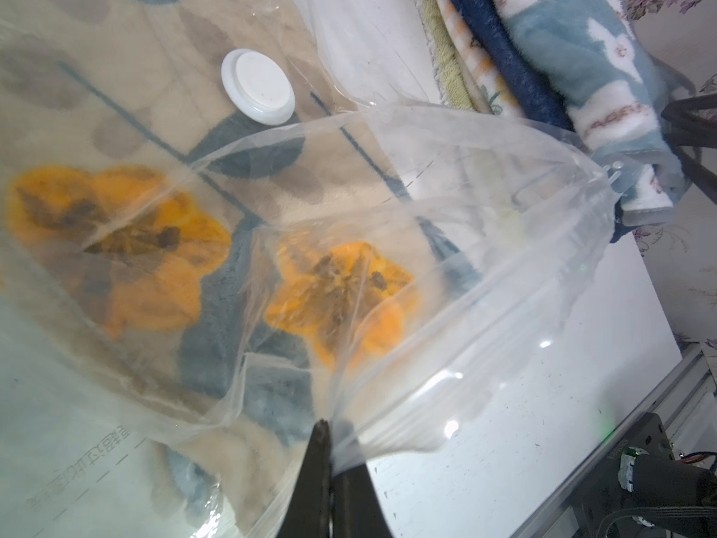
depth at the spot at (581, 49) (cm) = 28.2
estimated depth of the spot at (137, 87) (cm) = 18.2
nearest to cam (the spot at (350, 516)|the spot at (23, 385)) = spot at (350, 516)
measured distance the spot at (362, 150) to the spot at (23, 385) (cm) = 27.4
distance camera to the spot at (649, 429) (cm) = 40.7
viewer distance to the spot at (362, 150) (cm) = 27.8
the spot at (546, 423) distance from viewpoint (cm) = 33.7
